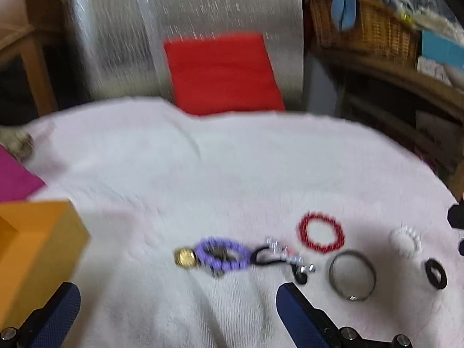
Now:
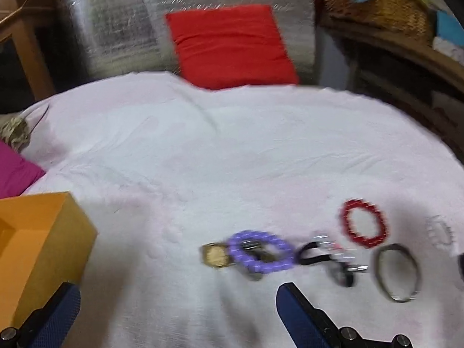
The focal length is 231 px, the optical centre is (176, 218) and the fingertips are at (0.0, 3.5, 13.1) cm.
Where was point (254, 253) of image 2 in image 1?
[218, 255]
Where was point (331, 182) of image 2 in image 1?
[295, 198]
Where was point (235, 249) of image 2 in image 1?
[201, 251]
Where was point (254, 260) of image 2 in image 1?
[216, 260]
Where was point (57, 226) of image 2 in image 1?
[55, 230]
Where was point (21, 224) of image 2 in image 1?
[23, 226]
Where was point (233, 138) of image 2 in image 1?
[213, 161]
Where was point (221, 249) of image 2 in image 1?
[191, 252]
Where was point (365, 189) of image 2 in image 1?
[326, 204]
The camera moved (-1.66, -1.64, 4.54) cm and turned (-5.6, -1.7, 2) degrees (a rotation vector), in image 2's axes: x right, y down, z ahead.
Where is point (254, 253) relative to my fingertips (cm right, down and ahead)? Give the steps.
Same point in image 1: (218, 255)
Lens distortion: too large to triangulate
Depth by eye ≈ 19.6 cm
Right of the camera ≈ 6.9 cm
Down from the camera ≈ 3.1 cm
Offset = (right, down, depth) − fingertips = (6.9, 3.1, 19.6) − (0.0, 3.5, 13.1) = (6.9, -0.4, 6.5) cm
Between the fingers? no
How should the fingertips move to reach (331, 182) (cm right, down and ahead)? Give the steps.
Same point in image 1: (295, 198)
Lens distortion: too large to triangulate
Depth by eye ≈ 22.5 cm
Right of the camera ≈ 18.3 cm
Down from the camera ≈ -4.2 cm
Offset = (right, down, depth) − fingertips = (18.3, -4.2, 22.5) − (0.0, 3.5, 13.1) = (18.3, -7.7, 9.4) cm
Between the fingers? no
